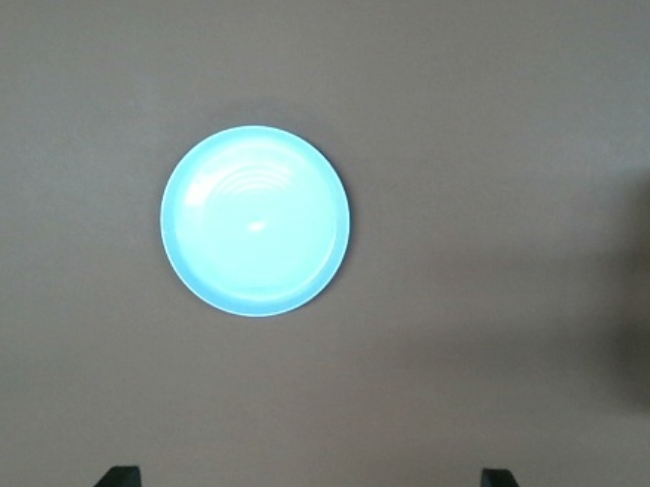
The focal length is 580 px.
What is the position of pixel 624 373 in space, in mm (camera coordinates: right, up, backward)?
(309, -134, -570)

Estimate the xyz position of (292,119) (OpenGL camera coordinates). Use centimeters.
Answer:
(-3.2, 12.2, -57.7)

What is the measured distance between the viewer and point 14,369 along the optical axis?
23.84 inches

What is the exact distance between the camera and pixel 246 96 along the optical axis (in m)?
0.578

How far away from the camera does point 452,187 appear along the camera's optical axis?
22.49 inches

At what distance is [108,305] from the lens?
23.48 inches

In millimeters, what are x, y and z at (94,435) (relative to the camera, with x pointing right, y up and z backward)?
(-246, -205, -605)

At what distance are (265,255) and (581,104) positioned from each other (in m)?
0.344

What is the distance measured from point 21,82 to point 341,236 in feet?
1.156

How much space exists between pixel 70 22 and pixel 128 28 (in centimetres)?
5.7

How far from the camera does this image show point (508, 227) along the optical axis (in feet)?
1.870

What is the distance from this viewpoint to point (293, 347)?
1.928 feet

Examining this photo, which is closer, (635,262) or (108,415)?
(635,262)

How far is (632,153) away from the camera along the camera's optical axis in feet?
1.836

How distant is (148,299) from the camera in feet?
1.948

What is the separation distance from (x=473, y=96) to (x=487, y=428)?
0.337m

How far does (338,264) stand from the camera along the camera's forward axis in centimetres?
56.9

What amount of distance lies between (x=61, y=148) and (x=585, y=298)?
549 mm

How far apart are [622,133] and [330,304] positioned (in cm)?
33.4

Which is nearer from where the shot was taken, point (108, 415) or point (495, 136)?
point (495, 136)
